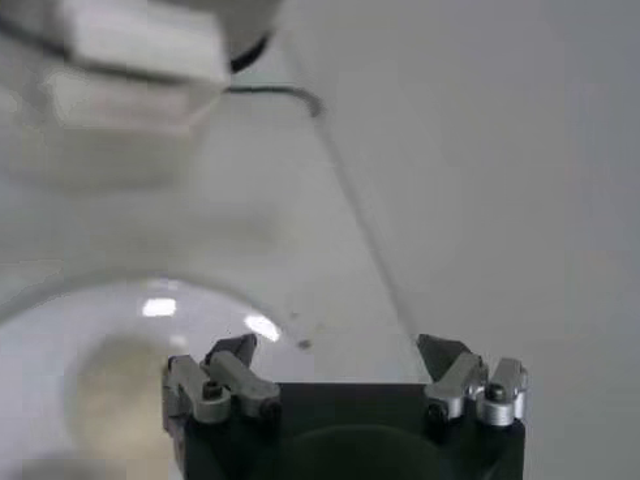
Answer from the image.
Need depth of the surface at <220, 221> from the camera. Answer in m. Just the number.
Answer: 0.394
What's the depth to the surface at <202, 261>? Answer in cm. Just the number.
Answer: 37.0
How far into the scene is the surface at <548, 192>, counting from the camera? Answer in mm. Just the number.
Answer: 412
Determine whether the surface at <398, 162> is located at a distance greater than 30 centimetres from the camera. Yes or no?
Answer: Yes.
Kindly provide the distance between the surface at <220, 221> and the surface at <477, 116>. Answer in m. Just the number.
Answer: 0.305
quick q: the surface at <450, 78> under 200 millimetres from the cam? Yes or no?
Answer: No.
